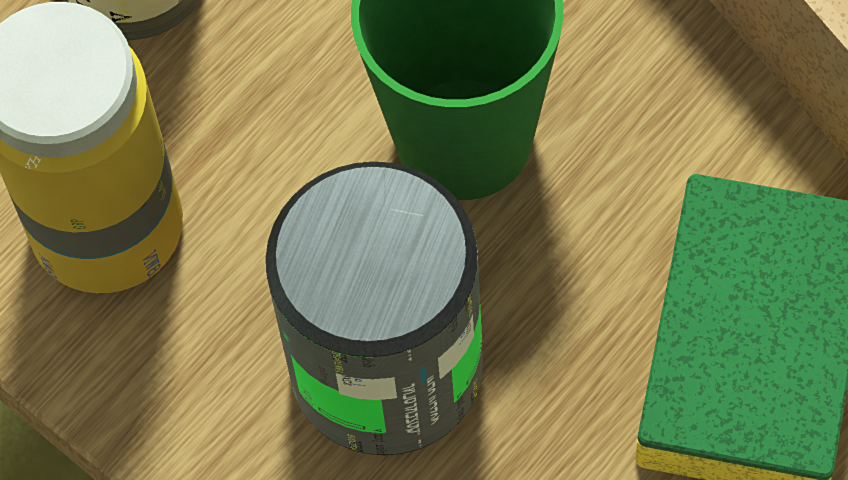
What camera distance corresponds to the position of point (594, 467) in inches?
40.56

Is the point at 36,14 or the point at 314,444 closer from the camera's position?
the point at 36,14

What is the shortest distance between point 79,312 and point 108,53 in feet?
0.474

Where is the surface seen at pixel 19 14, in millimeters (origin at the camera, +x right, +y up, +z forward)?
(-143, 79, 964)

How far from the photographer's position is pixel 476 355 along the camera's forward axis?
1.007 m

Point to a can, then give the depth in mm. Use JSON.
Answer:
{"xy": [378, 306], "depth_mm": 941}

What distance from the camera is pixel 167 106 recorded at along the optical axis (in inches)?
43.27

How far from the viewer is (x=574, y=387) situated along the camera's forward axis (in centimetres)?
104.4

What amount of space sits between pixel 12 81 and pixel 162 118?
149mm

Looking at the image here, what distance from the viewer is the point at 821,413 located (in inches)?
39.50

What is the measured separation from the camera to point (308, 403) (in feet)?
3.330

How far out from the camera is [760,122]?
1.086m

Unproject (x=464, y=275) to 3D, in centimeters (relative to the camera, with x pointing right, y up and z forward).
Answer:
(1.4, -1.2, 94.5)

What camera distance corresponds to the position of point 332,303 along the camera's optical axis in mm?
942

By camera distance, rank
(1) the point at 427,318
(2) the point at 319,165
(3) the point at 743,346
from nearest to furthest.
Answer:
(1) the point at 427,318, (3) the point at 743,346, (2) the point at 319,165

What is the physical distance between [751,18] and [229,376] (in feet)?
0.817

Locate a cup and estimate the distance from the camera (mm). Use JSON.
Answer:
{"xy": [459, 68], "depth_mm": 1087}

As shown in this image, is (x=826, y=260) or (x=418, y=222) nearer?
(x=418, y=222)

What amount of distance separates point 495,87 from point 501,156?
60 mm
